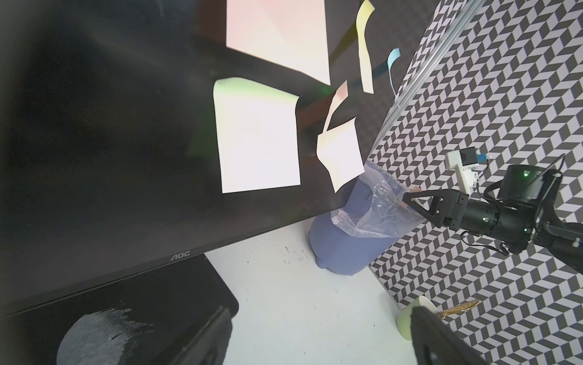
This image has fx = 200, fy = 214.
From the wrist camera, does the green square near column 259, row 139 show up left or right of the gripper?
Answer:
I'm going with left.
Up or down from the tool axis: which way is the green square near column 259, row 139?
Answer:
It's up.
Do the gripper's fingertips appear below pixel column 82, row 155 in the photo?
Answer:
Yes.
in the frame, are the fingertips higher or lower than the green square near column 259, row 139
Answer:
In the frame, the fingertips appear lower than the green square near column 259, row 139.
